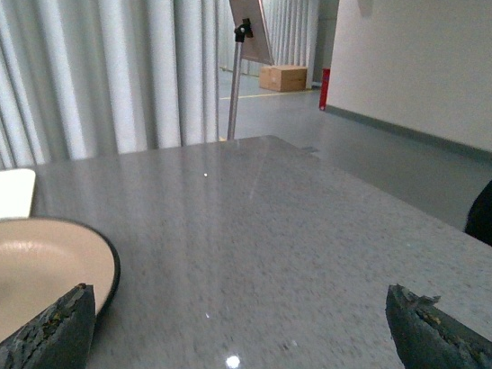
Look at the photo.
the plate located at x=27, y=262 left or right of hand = left
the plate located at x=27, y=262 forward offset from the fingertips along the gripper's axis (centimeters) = 18.7
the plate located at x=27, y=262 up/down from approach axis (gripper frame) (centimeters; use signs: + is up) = -13.3
